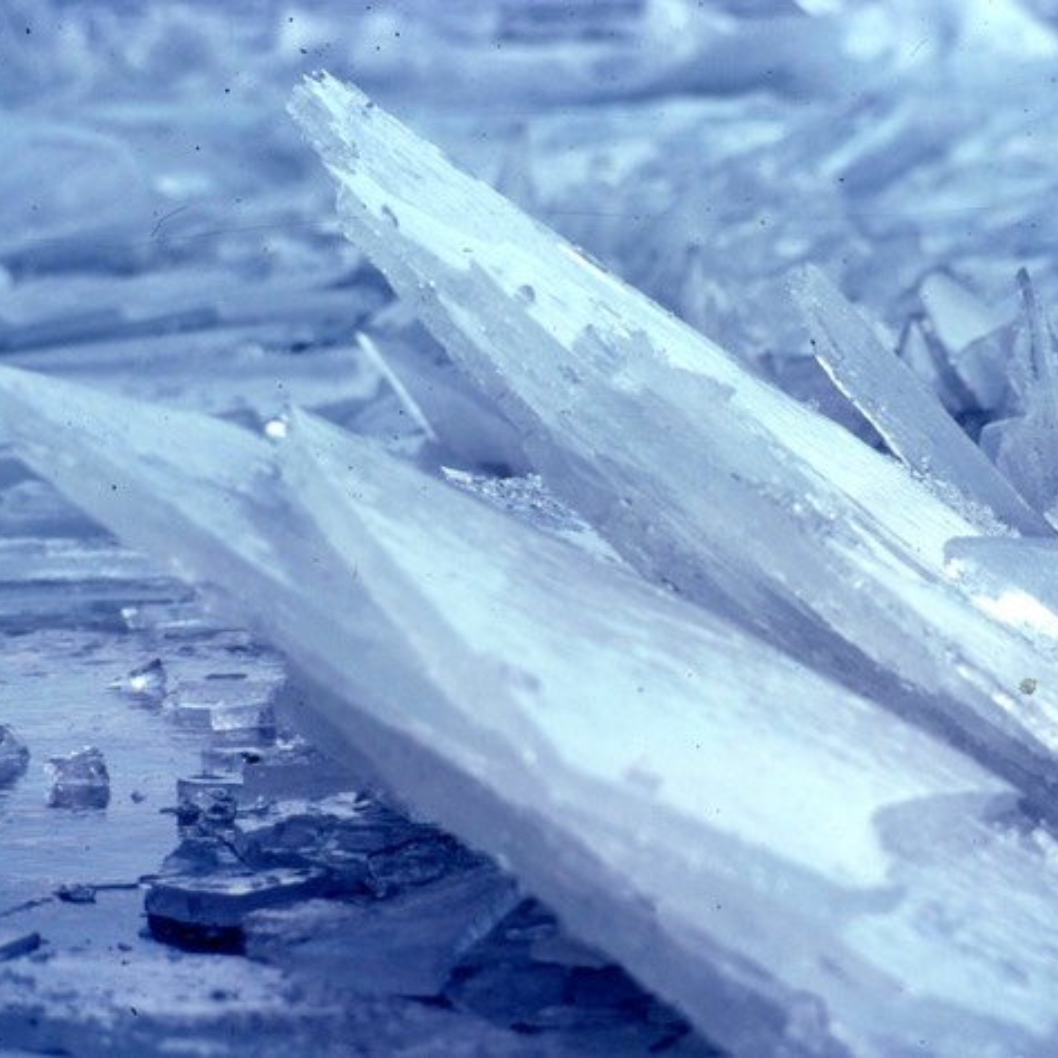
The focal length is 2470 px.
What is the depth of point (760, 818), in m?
1.454
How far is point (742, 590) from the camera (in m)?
1.737
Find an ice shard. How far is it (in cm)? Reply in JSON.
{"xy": [793, 523], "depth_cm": 170.3}
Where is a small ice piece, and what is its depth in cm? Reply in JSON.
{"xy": [385, 936], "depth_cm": 172.8}
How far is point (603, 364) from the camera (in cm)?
179.0
